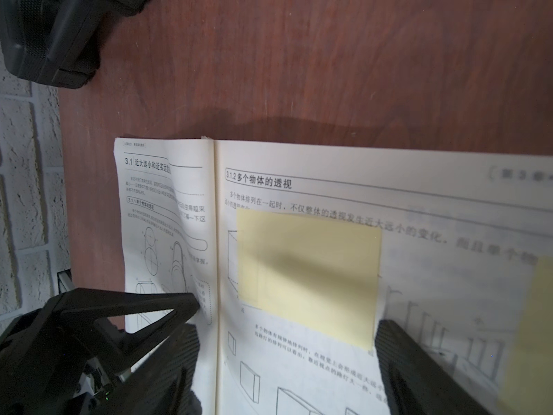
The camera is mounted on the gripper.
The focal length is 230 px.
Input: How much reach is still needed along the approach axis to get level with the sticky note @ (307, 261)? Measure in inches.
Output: Estimated 1.2 in.
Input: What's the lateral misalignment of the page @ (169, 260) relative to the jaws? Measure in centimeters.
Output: My estimate is 10.8 cm left.
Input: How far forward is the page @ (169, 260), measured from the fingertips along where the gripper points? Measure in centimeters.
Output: Roughly 10.2 cm.
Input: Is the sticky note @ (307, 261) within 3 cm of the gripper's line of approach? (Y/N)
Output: Y.
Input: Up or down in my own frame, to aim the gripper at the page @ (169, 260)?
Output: The gripper should go down.
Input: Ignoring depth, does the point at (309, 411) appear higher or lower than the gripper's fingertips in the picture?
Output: In the picture, the point at (309, 411) appears lower than the gripper's fingertips.
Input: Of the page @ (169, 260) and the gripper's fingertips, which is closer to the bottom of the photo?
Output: The gripper's fingertips are closer to the bottom edge than the page @ (169, 260).
